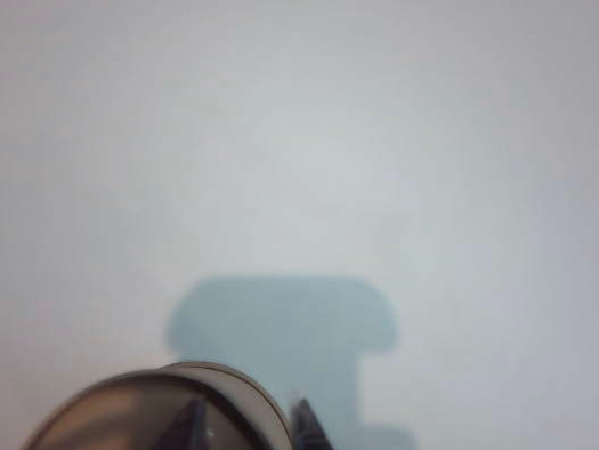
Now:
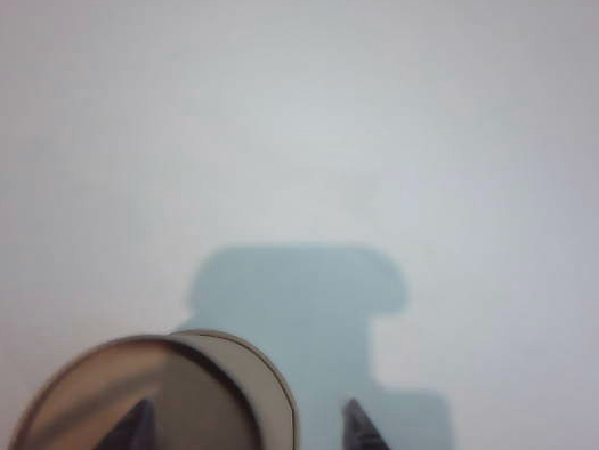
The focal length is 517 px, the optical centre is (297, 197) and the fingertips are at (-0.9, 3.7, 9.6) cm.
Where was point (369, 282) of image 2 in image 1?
[365, 320]
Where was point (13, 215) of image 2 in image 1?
[16, 217]
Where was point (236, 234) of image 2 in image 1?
[238, 260]
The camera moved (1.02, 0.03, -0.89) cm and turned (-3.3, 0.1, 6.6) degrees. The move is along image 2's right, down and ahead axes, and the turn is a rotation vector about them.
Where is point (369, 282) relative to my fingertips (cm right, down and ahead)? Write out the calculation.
Same point in image 1: (365, 320)
Lens distortion: small
With the camera's turn undone = (365, 320) rotated by (3.3, -0.1, -6.6) degrees = (375, 281)
Parallax in x = 375 - 369 = 6 px, too small to triangulate
Estimated depth ≈ 21.7 cm
Right of the camera = (x - centre x) * depth / focal length = (369 - 297) * 21.7 / 517 = 3.0 cm
Down from the camera = (y - centre y) * depth / focal length = (282 - 197) * 21.7 / 517 = 3.6 cm
From the fingertips = (right, down, depth) - fingertips = (3.0, 3.6, 21.7) - (-0.9, 3.7, 9.6) = (3.9, -0.1, 12.1) cm
Is that point where the fingertips would close? no
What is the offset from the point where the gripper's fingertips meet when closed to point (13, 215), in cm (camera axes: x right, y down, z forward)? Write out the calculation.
Same point in image 1: (16, 217)
Lens distortion: small
With the camera's turn undone = (16, 217) rotated by (3.3, -0.1, -6.6) degrees = (18, 219)
Parallax in x = 18 - 13 = 5 px, too small to triangulate
Estimated depth ≈ 21.9 cm
Right of the camera = (x - centre x) * depth / focal length = (13 - 297) * 21.9 / 517 = -12.0 cm
Down from the camera = (y - centre y) * depth / focal length = (215 - 197) * 21.9 / 517 = 0.8 cm
From the fingertips = (right, down, depth) - fingertips = (-12.0, 0.8, 21.9) - (-0.9, 3.7, 9.6) = (-11.1, -2.9, 12.3) cm
Is that point where the fingertips would close? no
